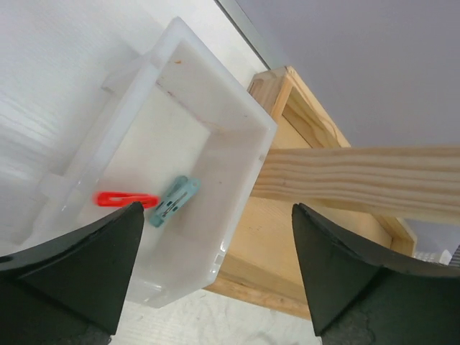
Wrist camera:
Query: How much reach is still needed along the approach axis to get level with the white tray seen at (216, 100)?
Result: That'd be 0.112 m.
